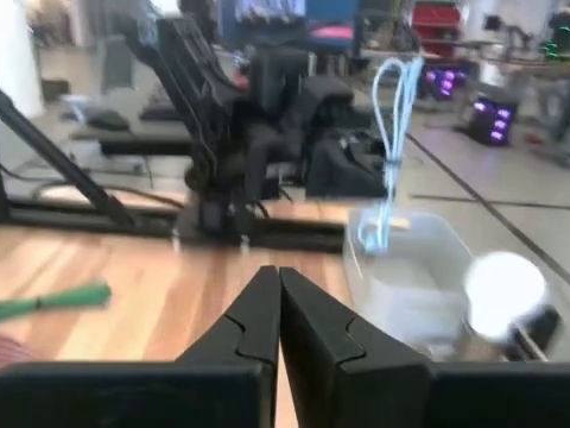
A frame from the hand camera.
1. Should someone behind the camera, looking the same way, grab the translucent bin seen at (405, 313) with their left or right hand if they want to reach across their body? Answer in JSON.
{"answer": "left"}
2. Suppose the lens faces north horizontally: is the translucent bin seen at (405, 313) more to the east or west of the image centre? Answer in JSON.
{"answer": "east"}
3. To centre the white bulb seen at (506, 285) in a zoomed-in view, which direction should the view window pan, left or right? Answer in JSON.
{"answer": "right"}
